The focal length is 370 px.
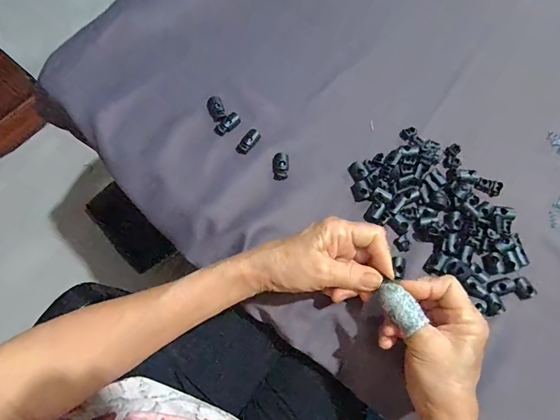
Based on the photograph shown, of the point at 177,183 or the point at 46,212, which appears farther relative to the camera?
the point at 46,212

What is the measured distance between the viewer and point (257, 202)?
0.384 metres

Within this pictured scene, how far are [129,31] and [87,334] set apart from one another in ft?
1.148

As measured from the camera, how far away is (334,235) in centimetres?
30.5

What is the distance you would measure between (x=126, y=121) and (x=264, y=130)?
15.7cm

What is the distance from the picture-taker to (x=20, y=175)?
997 millimetres

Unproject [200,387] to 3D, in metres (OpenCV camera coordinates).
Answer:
(-0.085, 0.190, 0.396)

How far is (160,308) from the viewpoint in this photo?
295 millimetres

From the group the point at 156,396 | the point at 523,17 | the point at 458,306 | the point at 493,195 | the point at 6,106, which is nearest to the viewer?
the point at 458,306

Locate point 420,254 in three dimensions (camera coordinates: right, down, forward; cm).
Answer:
(13.8, 4.4, 36.3)

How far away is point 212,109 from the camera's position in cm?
41.8

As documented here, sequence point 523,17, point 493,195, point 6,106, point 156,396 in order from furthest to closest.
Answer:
point 6,106 > point 523,17 > point 493,195 > point 156,396

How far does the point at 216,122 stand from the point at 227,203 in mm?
96

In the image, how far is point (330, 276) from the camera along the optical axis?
0.974 feet

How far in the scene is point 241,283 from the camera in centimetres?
30.7

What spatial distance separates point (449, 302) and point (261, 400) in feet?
0.770

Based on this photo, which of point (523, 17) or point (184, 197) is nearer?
point (184, 197)

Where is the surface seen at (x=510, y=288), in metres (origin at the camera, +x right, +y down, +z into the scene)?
(0.217, 0.074, 0.347)

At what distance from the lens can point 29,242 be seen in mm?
1012

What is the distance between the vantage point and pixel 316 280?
296mm

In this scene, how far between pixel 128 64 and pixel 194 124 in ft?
0.363

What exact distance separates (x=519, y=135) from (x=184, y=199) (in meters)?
0.376

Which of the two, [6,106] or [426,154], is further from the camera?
[6,106]
